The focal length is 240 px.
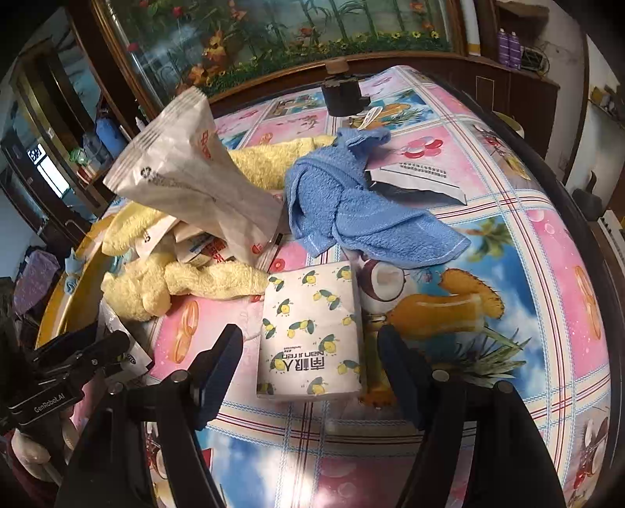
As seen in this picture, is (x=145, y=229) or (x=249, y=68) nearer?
(x=145, y=229)

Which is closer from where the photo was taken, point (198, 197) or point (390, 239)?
point (198, 197)

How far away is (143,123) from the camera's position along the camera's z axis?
1.090 meters

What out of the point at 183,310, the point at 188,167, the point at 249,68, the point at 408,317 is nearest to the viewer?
the point at 188,167

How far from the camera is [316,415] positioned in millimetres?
111

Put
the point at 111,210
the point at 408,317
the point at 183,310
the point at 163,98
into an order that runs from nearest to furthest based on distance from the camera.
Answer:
the point at 408,317 → the point at 183,310 → the point at 111,210 → the point at 163,98

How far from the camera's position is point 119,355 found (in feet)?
0.446

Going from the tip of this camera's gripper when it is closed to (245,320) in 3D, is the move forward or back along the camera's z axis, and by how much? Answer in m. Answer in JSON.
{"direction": "forward", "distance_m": 0.028}

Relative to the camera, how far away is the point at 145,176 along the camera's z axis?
9.2cm

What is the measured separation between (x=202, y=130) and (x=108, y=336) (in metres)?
0.161

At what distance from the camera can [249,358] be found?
14.1cm

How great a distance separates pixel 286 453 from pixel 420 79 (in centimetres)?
51.2

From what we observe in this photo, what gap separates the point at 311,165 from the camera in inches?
6.26

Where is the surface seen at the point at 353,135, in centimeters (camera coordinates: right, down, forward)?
(3.9, -11.3, 18.7)

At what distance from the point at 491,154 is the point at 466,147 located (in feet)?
0.089

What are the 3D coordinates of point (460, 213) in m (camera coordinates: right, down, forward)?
(0.110, -0.037, 0.149)

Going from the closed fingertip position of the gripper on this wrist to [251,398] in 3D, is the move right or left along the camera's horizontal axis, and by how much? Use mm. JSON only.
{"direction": "left", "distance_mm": 35}

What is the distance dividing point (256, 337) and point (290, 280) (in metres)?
0.046

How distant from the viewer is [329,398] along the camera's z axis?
0.331ft

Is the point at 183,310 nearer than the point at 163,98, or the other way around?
the point at 183,310

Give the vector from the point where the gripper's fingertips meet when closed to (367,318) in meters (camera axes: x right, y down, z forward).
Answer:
(0.032, -0.006, 0.006)

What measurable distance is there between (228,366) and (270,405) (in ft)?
0.156

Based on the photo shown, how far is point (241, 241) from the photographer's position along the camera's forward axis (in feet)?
0.520

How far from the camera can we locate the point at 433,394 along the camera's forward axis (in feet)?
0.215

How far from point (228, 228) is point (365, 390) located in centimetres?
12.6

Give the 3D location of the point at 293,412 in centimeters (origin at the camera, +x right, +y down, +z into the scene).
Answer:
(-0.9, 8.1, 11.5)

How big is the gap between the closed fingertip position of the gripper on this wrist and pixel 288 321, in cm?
1.6
